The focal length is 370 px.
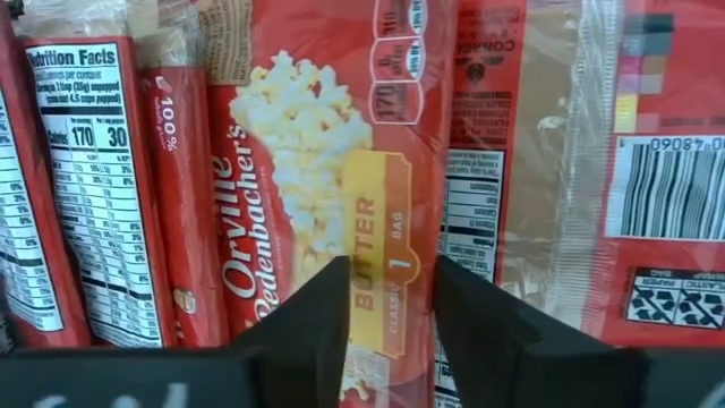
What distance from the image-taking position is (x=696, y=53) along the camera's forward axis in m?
0.091

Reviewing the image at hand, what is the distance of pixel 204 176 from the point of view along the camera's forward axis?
0.119 metres

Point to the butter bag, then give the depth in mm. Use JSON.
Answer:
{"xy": [329, 170], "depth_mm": 101}

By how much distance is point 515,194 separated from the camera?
0.111m

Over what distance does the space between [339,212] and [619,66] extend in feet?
0.274

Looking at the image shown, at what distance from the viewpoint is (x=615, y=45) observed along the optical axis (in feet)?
0.312

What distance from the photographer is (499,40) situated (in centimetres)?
10.1

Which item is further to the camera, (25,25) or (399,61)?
(25,25)

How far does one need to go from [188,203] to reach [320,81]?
6.1cm

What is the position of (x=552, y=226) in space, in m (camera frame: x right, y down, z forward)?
(0.057, 0.006, 0.110)

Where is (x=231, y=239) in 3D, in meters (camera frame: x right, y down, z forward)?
(-0.044, 0.011, 0.125)

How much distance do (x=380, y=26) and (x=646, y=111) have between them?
73 millimetres

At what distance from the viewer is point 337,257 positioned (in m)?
0.102

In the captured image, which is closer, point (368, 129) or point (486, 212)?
point (368, 129)

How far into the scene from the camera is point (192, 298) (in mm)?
126

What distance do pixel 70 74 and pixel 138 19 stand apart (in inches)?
1.11

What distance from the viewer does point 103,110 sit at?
0.114m
